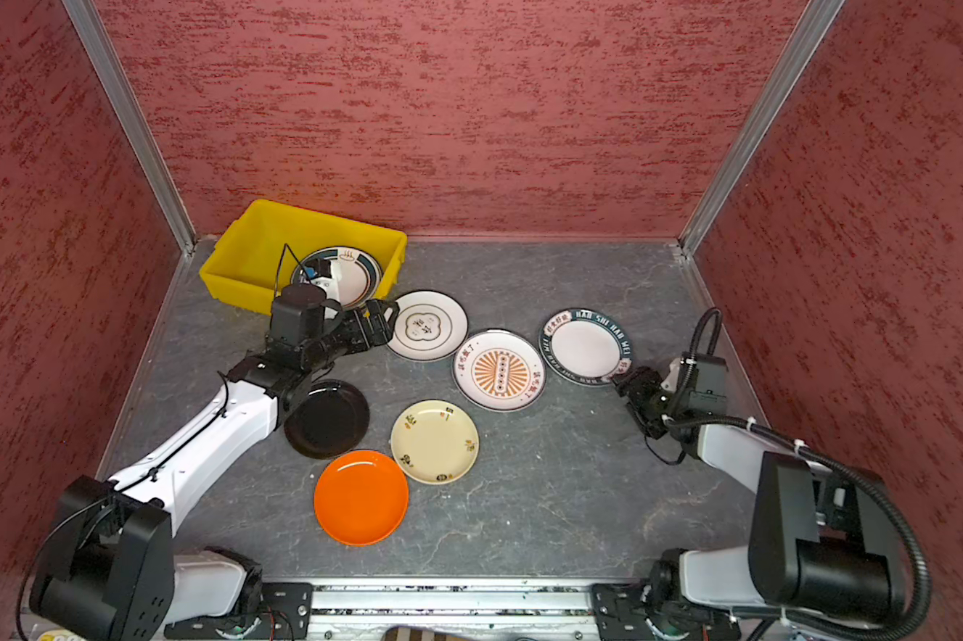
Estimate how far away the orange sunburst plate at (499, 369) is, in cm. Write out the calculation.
Edges: (452, 369), (546, 369)
True span ≈ 17.9 cm
Span in pixels = 546 − 452 = 94 px
Focal length ≈ 530 px
Distance from the camera = focal length × true span / span in pixels = 530 × 17.9 / 94 = 100.9 cm
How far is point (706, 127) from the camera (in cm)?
106.6
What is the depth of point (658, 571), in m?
0.687
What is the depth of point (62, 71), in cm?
84.1
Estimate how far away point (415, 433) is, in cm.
91.9
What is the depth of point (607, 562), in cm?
80.2
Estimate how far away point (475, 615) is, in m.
0.764
